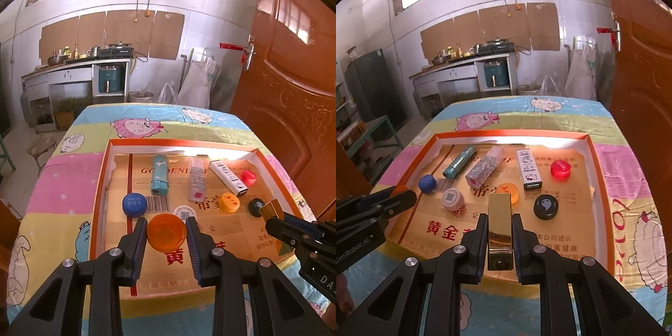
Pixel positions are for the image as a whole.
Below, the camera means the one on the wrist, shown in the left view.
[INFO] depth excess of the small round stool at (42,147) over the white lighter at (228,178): 59.5 cm.
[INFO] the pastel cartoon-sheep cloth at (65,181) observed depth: 20.9 cm.
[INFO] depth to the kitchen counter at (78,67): 108.2 cm.
